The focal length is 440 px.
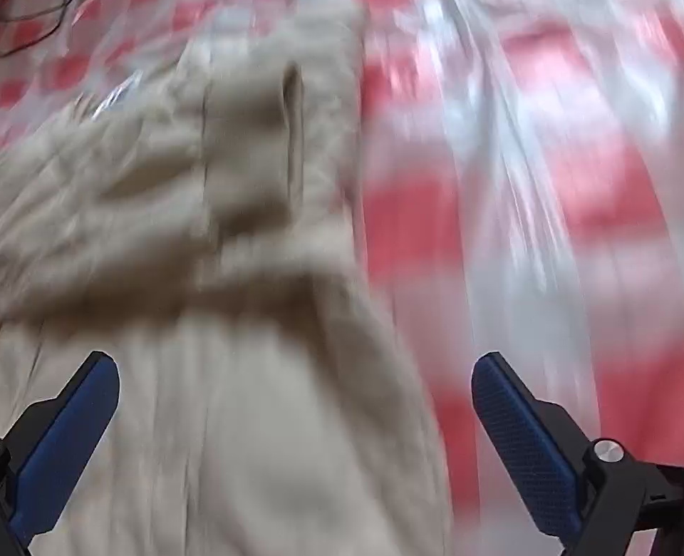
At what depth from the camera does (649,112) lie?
17.8 centimetres

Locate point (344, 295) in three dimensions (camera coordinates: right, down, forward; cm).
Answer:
(0.1, 0.8, 19.2)

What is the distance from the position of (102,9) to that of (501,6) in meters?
0.543

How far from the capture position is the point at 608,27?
0.681ft

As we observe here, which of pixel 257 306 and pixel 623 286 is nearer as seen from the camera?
pixel 623 286

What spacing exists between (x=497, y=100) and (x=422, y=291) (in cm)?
11.6

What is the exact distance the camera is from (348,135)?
0.221 m

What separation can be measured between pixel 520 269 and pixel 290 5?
29.7 centimetres

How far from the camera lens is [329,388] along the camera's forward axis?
7.36 inches

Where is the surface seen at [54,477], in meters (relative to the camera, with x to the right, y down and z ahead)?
(-0.056, 0.042, 0.069)

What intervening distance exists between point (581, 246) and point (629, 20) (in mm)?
172

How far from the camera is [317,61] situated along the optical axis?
248mm

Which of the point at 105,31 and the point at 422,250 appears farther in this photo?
the point at 105,31

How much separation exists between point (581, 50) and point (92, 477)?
1.205 ft

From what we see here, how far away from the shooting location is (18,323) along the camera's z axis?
9.84 inches

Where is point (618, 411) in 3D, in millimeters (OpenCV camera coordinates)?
(106, 53, 138)

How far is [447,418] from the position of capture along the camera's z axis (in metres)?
0.168

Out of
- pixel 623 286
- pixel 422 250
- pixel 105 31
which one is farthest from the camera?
pixel 105 31

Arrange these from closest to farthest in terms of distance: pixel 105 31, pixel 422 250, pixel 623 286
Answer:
pixel 623 286
pixel 422 250
pixel 105 31

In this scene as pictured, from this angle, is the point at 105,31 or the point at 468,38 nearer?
the point at 468,38

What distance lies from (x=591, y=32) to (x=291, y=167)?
20.7cm

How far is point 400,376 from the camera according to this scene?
175 mm

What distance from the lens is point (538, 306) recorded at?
0.173 m
